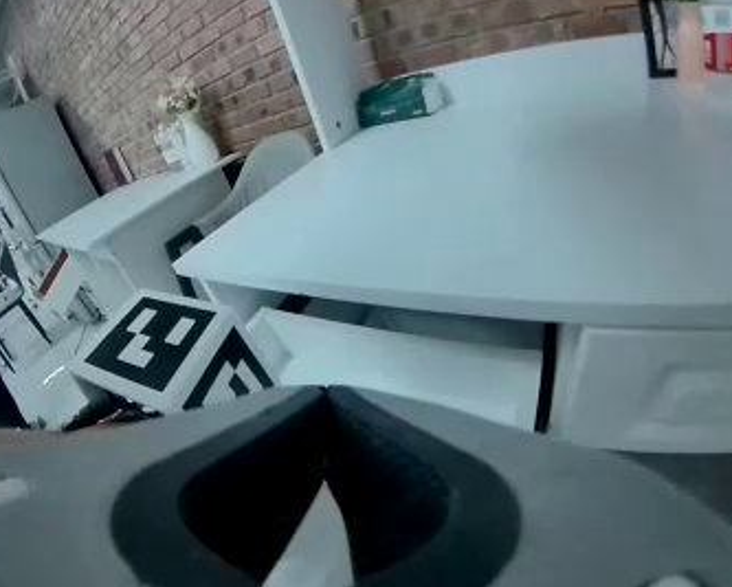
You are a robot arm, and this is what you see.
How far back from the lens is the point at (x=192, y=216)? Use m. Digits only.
0.930
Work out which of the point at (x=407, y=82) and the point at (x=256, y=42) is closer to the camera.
point at (x=407, y=82)
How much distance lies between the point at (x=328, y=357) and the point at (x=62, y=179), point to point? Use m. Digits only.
2.300
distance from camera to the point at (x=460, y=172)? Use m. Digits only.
0.326
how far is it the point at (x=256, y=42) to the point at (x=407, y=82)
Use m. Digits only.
0.558
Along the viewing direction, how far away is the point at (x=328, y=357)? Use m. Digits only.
0.427
